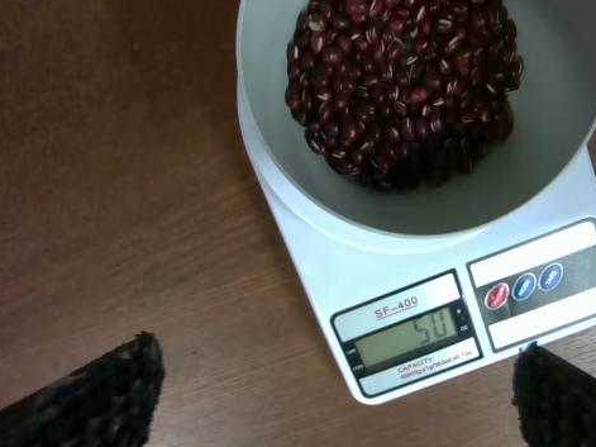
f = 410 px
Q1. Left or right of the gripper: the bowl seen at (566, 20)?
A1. right

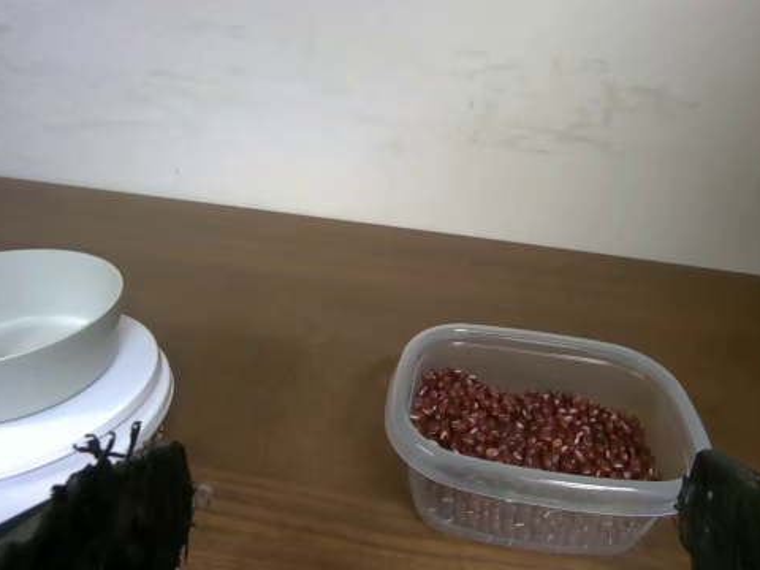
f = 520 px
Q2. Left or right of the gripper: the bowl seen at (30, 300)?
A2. left

